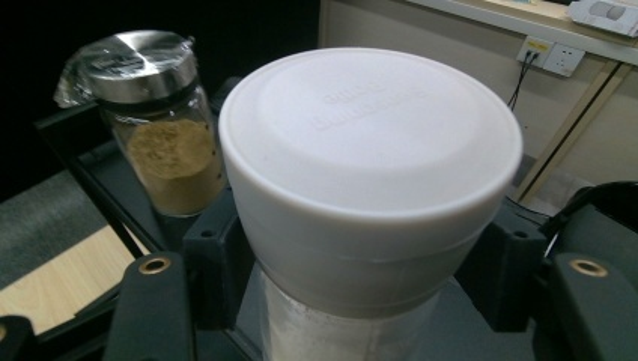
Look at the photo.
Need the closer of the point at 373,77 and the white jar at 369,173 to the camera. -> the white jar at 369,173
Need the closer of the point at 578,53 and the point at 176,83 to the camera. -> the point at 176,83
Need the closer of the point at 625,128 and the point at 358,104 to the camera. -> the point at 358,104
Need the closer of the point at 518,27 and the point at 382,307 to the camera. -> the point at 382,307
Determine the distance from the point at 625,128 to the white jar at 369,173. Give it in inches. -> ~74.7 in
